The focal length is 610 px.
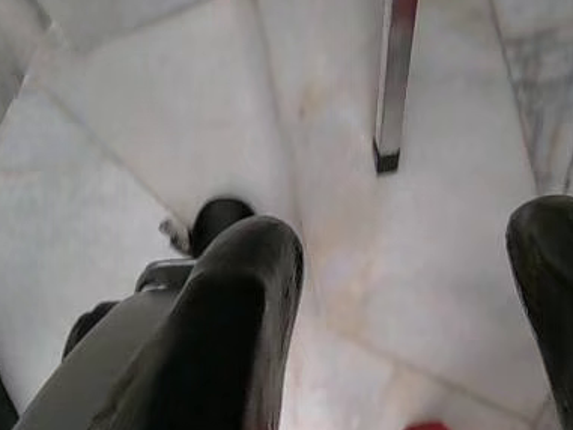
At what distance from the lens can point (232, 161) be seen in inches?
23.86

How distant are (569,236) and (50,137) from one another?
1.939ft

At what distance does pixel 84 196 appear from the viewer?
1.987 ft

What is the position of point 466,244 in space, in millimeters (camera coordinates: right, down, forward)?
(187, 30, 612)

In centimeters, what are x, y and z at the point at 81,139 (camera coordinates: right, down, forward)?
(-19.7, -7.4, 60.3)

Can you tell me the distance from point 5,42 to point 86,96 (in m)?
0.090

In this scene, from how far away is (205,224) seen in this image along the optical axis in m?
0.598

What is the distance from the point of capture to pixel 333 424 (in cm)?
61.8

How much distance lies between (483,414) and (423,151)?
284 mm

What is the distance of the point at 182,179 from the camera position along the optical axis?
0.606 metres

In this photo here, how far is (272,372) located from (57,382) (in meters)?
0.151

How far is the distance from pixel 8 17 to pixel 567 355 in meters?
0.638

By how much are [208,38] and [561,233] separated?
55.7cm

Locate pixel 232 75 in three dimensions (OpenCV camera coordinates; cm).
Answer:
(-5.1, -13.7, 60.2)

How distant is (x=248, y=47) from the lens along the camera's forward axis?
1.970 feet

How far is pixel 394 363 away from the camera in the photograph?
61.7cm

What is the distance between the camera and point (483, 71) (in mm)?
605

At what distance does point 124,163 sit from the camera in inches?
23.80
